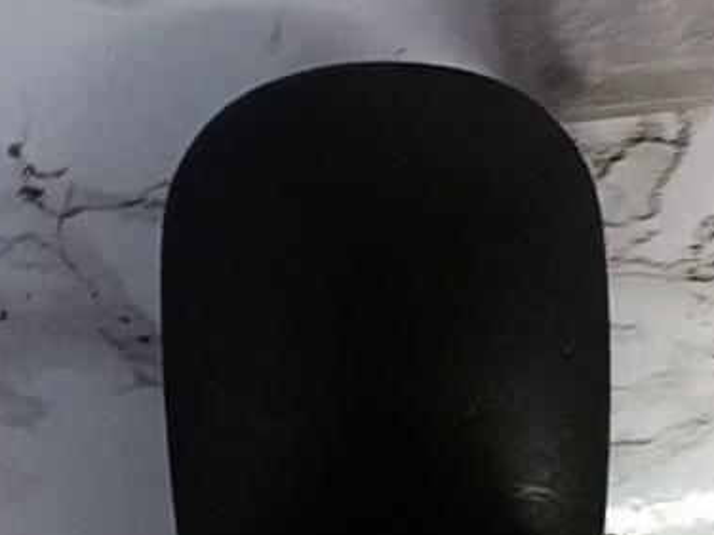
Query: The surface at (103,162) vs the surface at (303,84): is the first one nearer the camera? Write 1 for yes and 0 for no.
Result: 0
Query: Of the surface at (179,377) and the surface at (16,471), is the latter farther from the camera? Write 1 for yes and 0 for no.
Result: 1
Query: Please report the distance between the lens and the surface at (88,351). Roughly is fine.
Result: 12 centimetres
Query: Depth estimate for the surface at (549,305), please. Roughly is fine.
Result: 8 centimetres
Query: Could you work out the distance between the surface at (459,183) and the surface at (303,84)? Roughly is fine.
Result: 2 centimetres
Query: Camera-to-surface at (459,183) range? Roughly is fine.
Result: 8 centimetres
